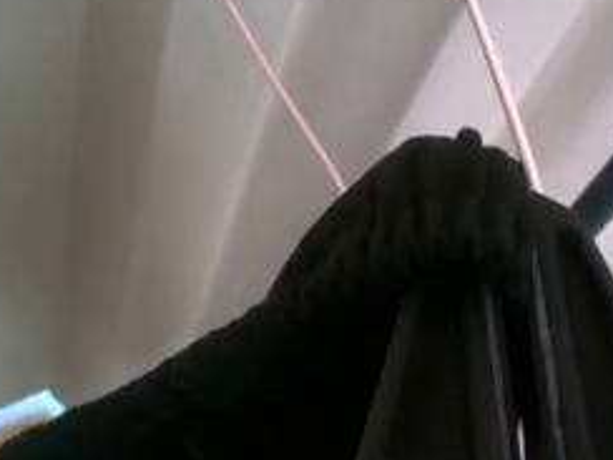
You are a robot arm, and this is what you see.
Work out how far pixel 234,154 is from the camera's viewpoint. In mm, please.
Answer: 843
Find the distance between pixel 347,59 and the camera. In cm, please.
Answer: 70.1
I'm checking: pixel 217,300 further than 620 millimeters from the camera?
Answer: Yes.
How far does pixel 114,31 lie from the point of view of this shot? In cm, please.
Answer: 73.6
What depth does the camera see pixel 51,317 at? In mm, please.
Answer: 1124
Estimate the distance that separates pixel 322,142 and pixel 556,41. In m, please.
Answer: 0.238
